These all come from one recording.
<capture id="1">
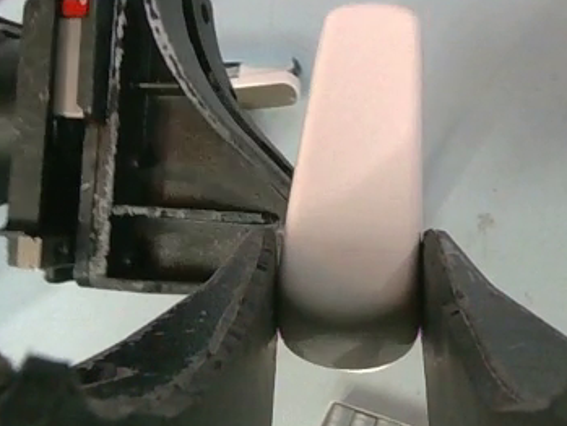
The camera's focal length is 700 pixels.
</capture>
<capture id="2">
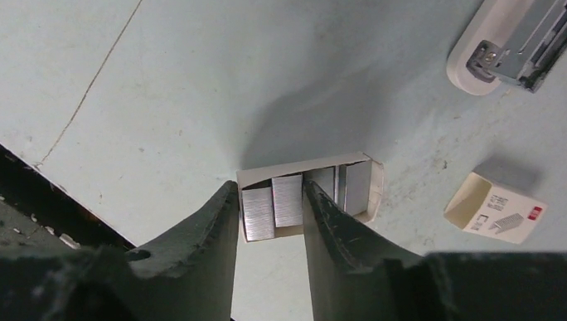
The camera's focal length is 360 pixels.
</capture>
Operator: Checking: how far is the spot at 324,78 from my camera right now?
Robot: 14.7 centimeters.
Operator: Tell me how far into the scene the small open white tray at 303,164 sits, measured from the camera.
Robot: 15.2 centimeters.
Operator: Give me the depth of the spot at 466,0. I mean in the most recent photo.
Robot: 14.9 centimeters.
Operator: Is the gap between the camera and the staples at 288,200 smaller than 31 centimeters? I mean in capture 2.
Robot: Yes.
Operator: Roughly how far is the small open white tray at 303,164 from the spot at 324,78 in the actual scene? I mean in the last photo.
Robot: 3.7 centimeters.
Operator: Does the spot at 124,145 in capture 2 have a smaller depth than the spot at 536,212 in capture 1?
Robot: Yes.
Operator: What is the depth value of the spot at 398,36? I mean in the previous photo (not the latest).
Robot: 17.3 centimeters.
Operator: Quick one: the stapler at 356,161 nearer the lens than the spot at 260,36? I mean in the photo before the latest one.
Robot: Yes.
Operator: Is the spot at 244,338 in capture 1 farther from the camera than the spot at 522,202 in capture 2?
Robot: No.
